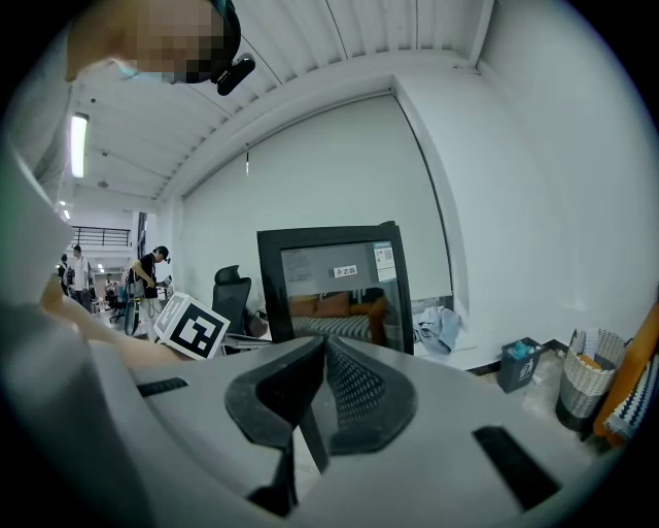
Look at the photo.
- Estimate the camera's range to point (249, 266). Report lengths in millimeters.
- around 1540 millimeters
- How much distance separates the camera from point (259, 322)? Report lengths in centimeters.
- around 142.4 centimeters
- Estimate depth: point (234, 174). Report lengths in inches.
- around 64.4 inches
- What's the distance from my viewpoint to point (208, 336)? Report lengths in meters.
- around 0.157 meters
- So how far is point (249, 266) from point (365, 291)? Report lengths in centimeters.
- around 149.2 centimeters
